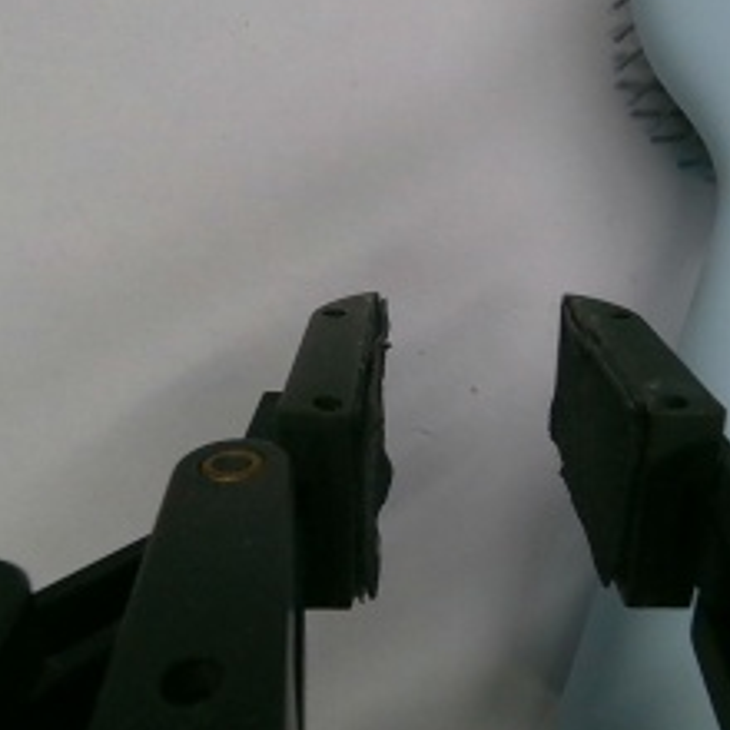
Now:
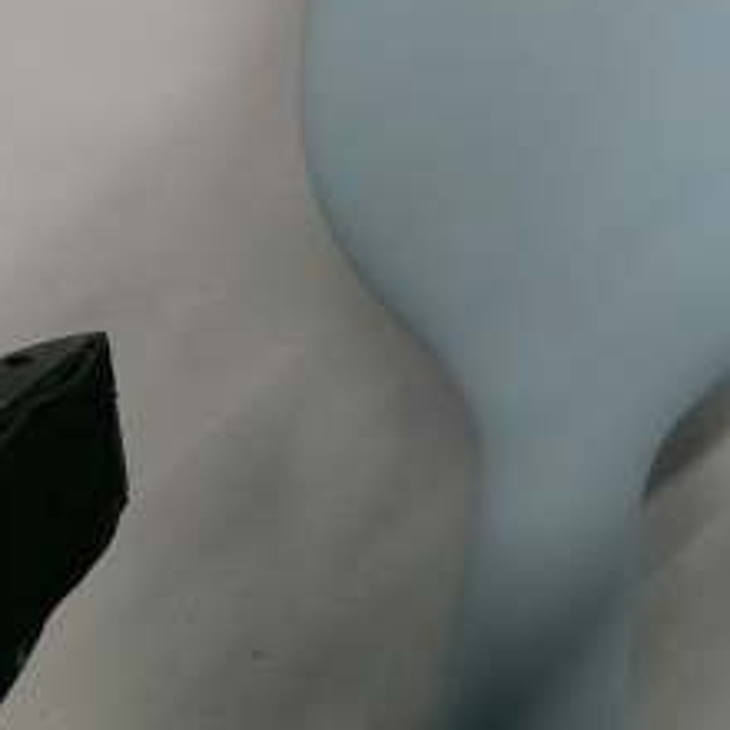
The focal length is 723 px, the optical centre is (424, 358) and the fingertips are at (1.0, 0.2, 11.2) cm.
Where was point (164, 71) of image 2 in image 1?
out of view
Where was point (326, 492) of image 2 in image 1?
[548, 275]
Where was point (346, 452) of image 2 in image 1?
[570, 243]
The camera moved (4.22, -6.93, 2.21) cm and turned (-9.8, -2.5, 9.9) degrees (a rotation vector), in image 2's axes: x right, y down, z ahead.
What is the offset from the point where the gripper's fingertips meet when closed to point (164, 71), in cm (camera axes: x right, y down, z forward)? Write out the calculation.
Same point in image 1: out of view, so can't triangulate
Depth by eye ≈ 12.0 cm
Right of the camera = (x - centre x) × depth / focal length = (164 - 424) × 12.0 / 723 = -4.3 cm
Down from the camera = (y - centre y) × depth / focal length = (71 - 358) × 12.0 / 723 = -4.8 cm
Offset = (right, down, depth) - fingertips = (-4.3, -4.8, 12.0) - (1.0, 0.2, 11.2) = (-5.3, -5.0, 0.8) cm
Would the fingertips close on that exact spot? no
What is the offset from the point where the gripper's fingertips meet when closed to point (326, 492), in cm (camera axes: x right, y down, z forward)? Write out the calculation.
Same point in image 1: (548, 275)
Lens distortion: small
Without the rotation = (548, 275) rotated by (9.8, 2.5, -9.9) degrees = (558, 121)
Shift in y = 121 - 492 = -371 px
Pixels from centre = 121 - 358 = -237 px
Depth = (focal length × move down - pixels from centre × move ahead) / shift = (723 × (-6.93) - (-237) × 2.21) / (-371) = (-5010.39 - (-523.77)) / (-371) = -4486.62 / (-371) = 12.1 cm
Right of the camera = (x - centre x) × depth / focal length = (326 - 424) × 12.1 / 723 = -1.6 cm
Down from the camera = (y - centre y) × depth / focal length = (492 - 358) × 12.1 / 723 = 2.2 cm
Offset = (right, down, depth) - fingertips = (-1.6, 2.2, 12.1) - (1.0, 0.2, 11.2) = (-2.6, 2.0, 0.9) cm
Would the fingertips close on that exact spot? no
